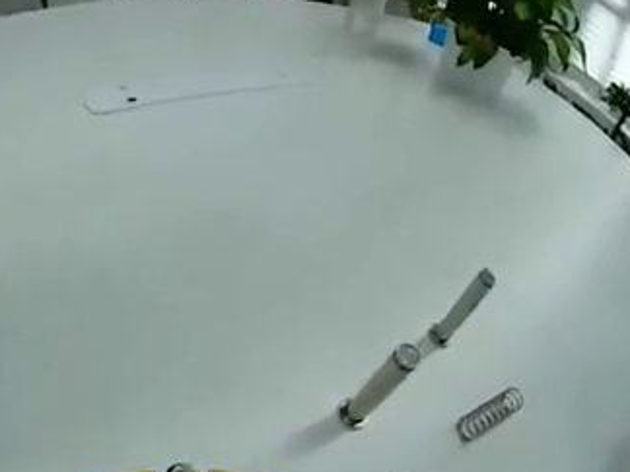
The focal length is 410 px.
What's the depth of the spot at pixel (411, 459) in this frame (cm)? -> 18.6 centimetres or so.
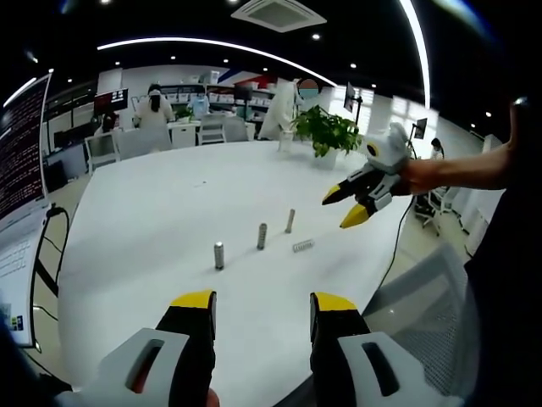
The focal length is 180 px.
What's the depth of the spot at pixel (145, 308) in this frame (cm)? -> 19.9 centimetres or so.
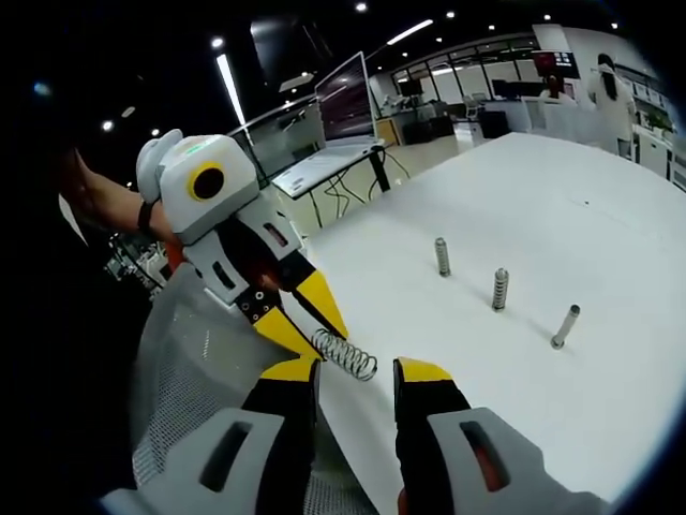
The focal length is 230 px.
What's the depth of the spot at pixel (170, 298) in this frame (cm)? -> 25.5 centimetres or so.
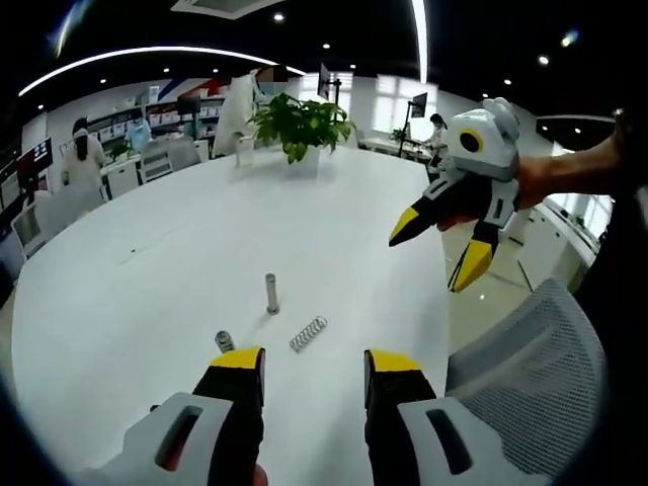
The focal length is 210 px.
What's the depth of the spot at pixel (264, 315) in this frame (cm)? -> 25.9 centimetres or so.
